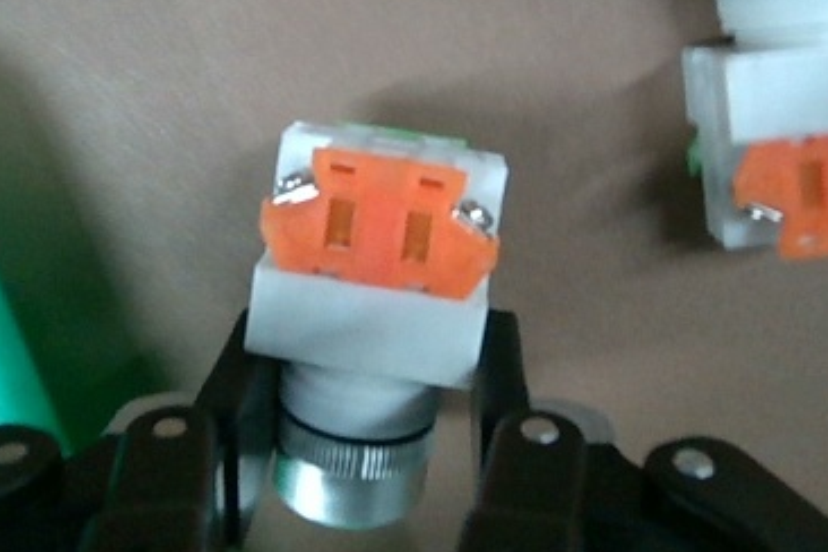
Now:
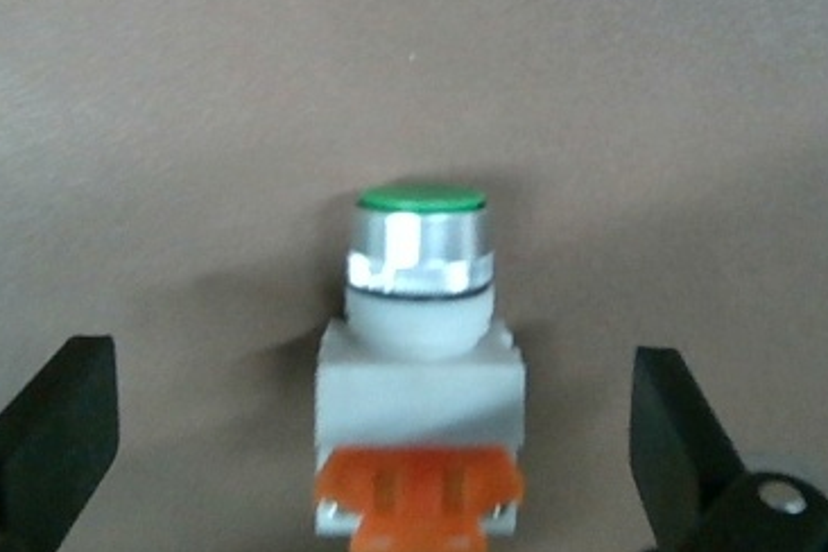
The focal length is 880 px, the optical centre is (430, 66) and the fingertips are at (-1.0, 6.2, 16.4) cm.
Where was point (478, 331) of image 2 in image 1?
out of view
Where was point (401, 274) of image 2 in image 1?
out of view
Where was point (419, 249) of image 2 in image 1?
out of view
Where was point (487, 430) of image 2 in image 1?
out of view
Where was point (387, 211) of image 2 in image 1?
out of view
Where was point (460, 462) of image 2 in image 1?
out of view
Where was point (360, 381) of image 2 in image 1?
[772, 67]
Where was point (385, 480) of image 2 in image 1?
[812, 170]
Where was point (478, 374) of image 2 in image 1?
out of view
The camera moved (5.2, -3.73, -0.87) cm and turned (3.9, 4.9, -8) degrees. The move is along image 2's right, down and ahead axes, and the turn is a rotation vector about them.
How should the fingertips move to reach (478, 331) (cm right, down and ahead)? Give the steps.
Match in image 1: out of view, so can't triangulate
Depth by eye ~ 15.6 cm
Right of the camera = (x - centre x) * depth / focal length = (478 - 430) * 15.6 / 880 = 0.9 cm
Down from the camera = (y - centre y) * depth / focal length = (331 - 66) * 15.6 / 880 = 4.7 cm
Offset = (right, down, depth) - fingertips = (0.9, 4.7, 15.6) - (-1.0, 6.2, 16.4) = (1.9, -1.5, -0.8) cm
Between the fingers? maybe
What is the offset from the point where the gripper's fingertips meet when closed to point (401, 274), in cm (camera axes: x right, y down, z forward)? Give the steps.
Match in image 1: out of view, so can't triangulate
Depth by eye ~ 15.2 cm
Right of the camera = (x - centre x) * depth / focal length = (401 - 430) * 15.2 / 880 = -0.5 cm
Down from the camera = (y - centre y) * depth / focal length = (274 - 66) * 15.2 / 880 = 3.6 cm
Offset = (right, down, depth) - fingertips = (-0.5, 3.6, 15.2) - (-1.0, 6.2, 16.4) = (0.5, -2.6, -1.2) cm
Between the fingers? no
